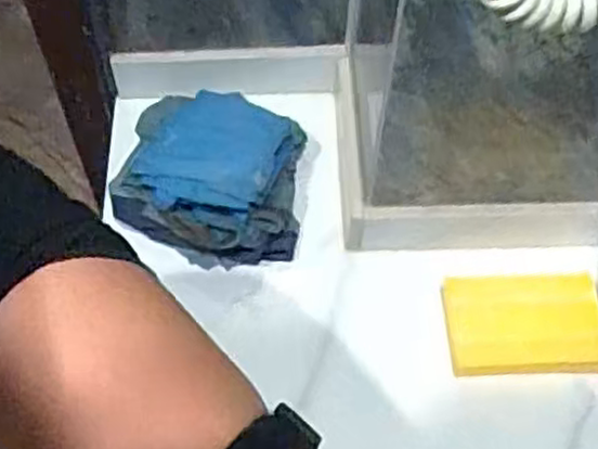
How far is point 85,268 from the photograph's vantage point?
0.29m

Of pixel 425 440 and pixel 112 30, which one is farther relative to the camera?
pixel 112 30

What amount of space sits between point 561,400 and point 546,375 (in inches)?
0.76

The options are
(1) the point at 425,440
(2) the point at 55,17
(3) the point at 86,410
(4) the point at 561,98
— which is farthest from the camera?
(2) the point at 55,17

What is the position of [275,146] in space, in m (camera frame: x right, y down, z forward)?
(-0.018, -0.059, 0.594)

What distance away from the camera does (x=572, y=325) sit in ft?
1.87

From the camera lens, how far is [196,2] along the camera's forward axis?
62.7 centimetres

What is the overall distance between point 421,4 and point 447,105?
0.09m

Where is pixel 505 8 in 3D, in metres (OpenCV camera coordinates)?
(0.094, -0.098, 0.360)

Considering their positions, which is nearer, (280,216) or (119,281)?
(119,281)

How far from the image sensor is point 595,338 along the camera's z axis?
0.56 metres

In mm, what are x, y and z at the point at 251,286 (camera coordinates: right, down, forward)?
(-36, 48, 602)

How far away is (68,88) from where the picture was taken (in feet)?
2.28

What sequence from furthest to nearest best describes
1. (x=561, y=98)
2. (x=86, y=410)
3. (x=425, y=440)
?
(x=425, y=440), (x=561, y=98), (x=86, y=410)

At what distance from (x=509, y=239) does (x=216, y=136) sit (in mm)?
238

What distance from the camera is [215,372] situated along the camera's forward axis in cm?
30.3

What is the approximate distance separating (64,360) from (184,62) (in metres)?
0.43

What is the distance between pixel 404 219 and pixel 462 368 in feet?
0.37

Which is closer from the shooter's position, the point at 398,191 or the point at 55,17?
the point at 398,191

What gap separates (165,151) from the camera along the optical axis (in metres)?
0.59

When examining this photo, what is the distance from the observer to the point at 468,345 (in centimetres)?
56.0

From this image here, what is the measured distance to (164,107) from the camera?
0.64 meters

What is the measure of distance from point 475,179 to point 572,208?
0.08 m
